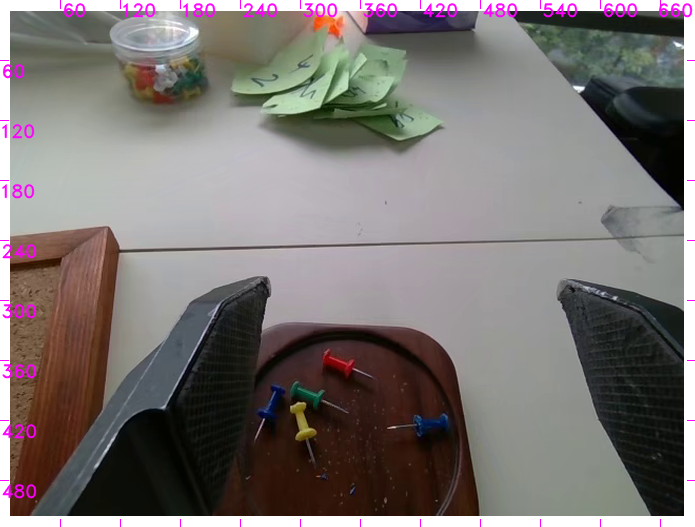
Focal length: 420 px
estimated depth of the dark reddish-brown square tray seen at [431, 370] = 7.2 in.
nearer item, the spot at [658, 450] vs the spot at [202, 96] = The spot at [658, 450].
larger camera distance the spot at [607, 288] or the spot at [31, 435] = The spot at [31, 435].
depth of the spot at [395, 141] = 12.4 in.
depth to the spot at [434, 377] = 7.2 in.
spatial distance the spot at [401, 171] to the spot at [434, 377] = 6.2 in.
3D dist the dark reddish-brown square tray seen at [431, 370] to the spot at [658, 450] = 4.6 in.
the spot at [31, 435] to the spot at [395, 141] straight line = 10.8 in.
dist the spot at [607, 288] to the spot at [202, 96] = 12.9 in.
